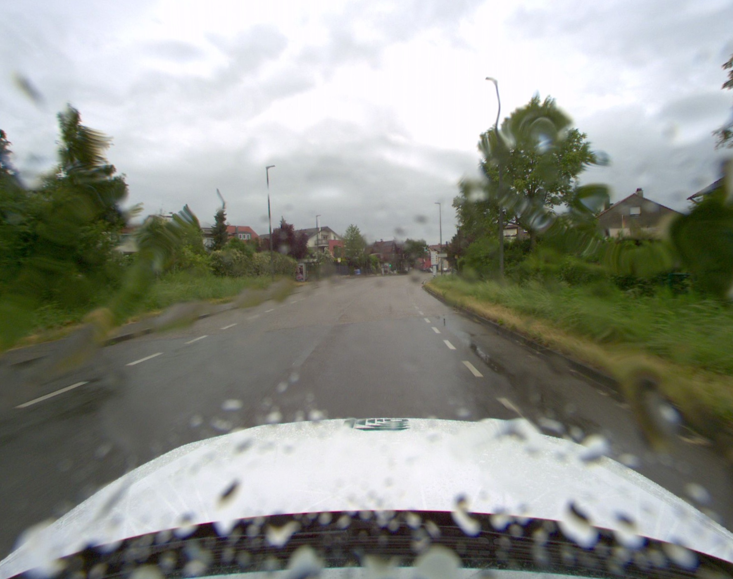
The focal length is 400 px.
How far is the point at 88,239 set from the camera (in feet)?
40.3

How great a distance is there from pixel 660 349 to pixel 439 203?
36.8 meters

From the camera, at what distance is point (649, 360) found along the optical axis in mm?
5286

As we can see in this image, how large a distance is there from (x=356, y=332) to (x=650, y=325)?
6.06m

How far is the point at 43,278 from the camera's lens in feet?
36.7

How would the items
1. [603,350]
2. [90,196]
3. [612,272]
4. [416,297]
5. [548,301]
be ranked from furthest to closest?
1. [416,297]
2. [90,196]
3. [612,272]
4. [548,301]
5. [603,350]

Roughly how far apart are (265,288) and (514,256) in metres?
16.5

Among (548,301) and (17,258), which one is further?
(17,258)

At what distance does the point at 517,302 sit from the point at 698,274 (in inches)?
167

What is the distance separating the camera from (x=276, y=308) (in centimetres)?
1595

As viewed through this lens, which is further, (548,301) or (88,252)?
(88,252)

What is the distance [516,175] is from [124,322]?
898 inches

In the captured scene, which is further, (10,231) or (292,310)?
(292,310)

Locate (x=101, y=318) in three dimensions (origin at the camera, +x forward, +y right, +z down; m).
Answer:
(11.74, -7.67, 0.81)

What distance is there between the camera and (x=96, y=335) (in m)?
9.38

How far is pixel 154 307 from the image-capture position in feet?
46.9

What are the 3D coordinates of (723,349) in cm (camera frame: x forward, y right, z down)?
(443, 394, 64)

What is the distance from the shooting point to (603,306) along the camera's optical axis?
22.1 feet

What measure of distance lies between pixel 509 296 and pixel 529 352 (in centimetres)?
531

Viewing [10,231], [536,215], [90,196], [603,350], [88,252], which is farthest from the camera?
[536,215]

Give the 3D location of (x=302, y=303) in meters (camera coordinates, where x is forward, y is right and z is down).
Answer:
(18.14, -2.89, 0.58)

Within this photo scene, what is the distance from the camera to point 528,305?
10149mm

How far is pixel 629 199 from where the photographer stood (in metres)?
44.1
